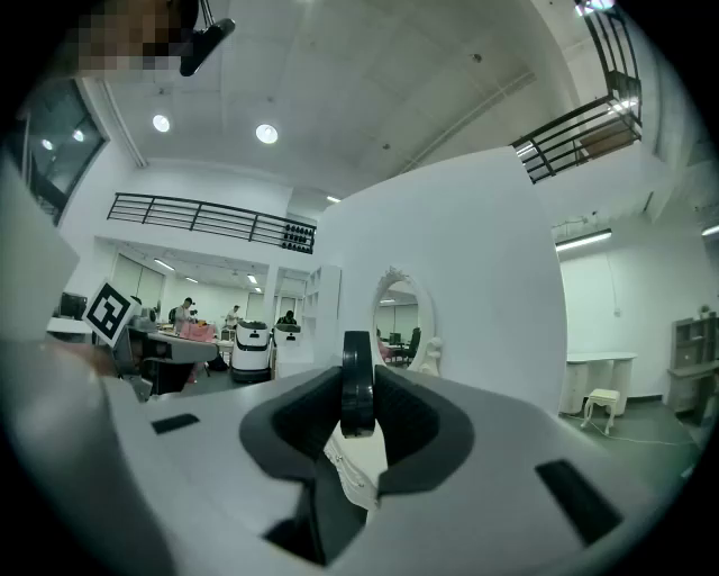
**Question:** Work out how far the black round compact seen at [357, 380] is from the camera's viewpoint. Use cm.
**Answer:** Roughly 10 cm

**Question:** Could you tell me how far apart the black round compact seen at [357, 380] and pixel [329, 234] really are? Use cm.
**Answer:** Roughly 298 cm

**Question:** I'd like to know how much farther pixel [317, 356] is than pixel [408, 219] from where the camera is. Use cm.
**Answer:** Roughly 65 cm

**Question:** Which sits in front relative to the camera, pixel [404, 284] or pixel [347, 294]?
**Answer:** Pixel [404, 284]

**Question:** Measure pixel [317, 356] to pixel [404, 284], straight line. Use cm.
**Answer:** Roughly 130 cm

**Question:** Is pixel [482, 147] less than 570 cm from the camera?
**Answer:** Yep

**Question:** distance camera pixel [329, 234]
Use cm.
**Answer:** Roughly 287 cm

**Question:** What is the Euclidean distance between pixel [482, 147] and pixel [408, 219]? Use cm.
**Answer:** Roughly 458 cm

